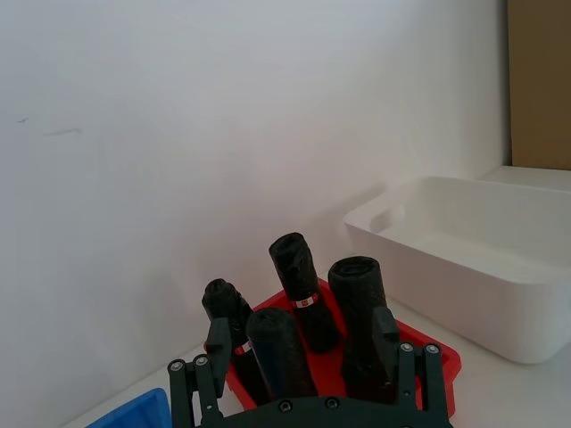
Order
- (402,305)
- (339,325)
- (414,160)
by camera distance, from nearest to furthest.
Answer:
1. (339,325)
2. (402,305)
3. (414,160)

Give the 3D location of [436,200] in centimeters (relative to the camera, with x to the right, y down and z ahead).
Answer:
(25.5, -1.5, 59.9)

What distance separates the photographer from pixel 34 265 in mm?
415

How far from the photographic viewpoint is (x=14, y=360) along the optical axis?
0.42m

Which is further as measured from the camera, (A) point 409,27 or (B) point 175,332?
(A) point 409,27

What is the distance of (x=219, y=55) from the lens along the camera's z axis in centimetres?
47.9

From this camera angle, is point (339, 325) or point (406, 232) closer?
point (339, 325)

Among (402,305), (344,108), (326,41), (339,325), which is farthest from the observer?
(344,108)

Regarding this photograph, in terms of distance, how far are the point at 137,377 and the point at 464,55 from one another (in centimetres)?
83.1

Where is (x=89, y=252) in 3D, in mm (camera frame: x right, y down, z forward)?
(-250, 56, 442)

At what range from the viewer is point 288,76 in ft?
1.75

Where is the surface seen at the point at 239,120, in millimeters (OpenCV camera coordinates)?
(-69, -127, 509)

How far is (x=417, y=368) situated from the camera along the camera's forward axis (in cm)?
15.6

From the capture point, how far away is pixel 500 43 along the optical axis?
2.508ft

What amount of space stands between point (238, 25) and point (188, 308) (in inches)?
16.19

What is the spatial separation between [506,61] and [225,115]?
0.68m

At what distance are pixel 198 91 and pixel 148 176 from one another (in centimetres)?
13.3

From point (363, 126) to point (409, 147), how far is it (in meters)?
0.13

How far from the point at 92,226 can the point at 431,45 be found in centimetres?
65.7

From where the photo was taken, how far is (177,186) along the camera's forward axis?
1.583ft

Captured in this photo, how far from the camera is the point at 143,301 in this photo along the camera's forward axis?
1.599 ft

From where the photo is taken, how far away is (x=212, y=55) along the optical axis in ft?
1.55

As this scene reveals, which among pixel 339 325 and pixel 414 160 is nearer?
pixel 339 325
